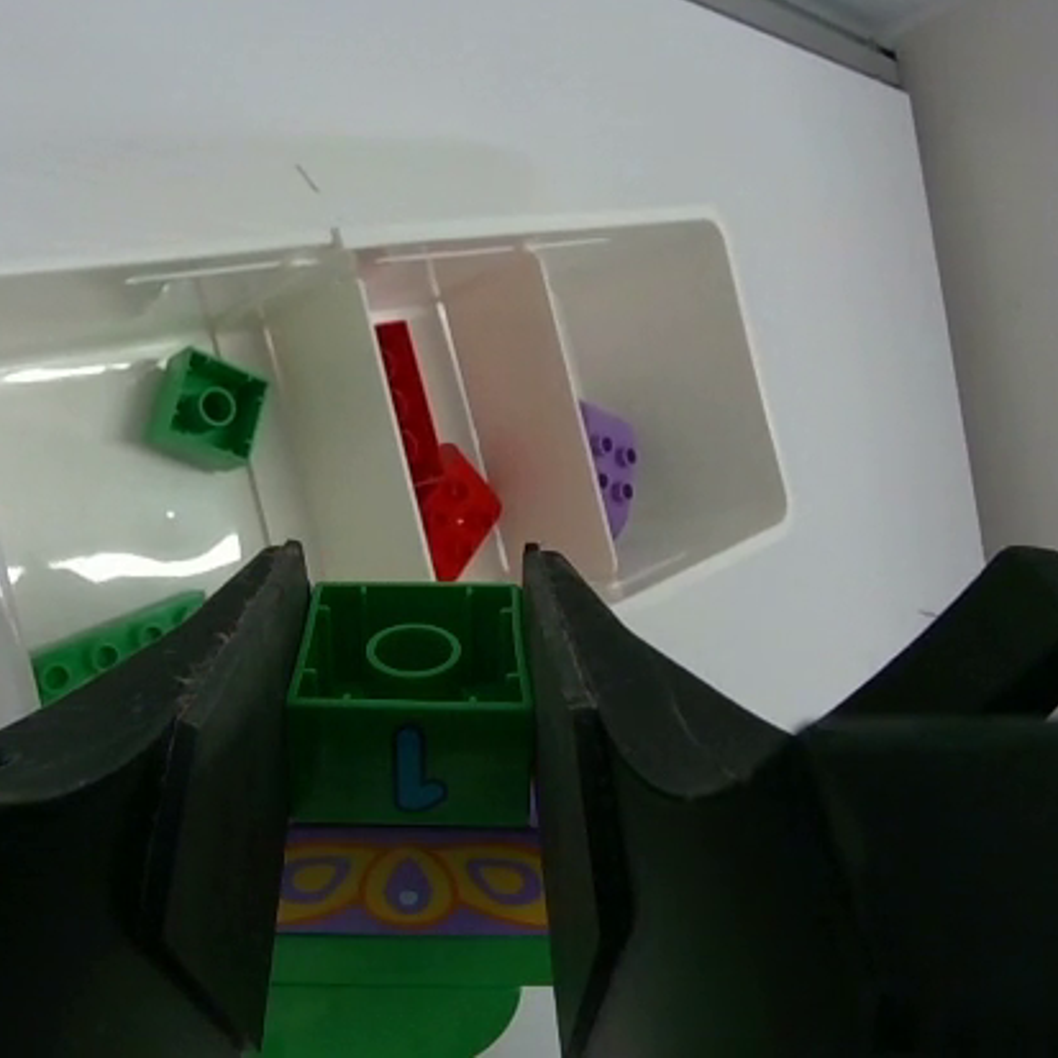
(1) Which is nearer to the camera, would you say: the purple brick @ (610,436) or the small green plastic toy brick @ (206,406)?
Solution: small green plastic toy brick
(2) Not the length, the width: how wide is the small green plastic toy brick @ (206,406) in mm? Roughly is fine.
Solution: 35
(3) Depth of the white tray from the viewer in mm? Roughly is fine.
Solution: 322
